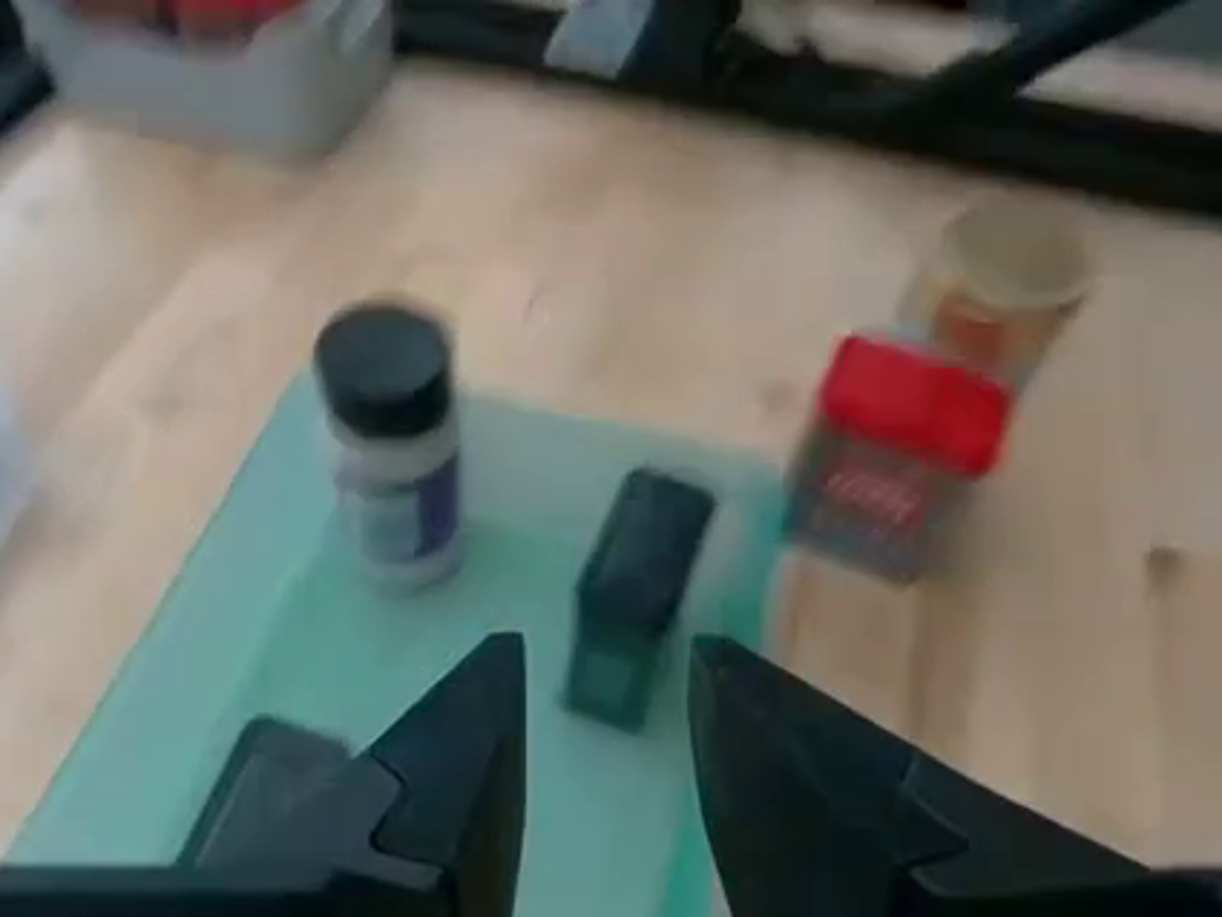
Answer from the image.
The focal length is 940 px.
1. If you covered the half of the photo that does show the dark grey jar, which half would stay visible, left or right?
Right
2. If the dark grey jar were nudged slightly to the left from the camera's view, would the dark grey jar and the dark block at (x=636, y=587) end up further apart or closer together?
Further apart
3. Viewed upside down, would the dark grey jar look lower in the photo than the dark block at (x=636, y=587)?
Yes
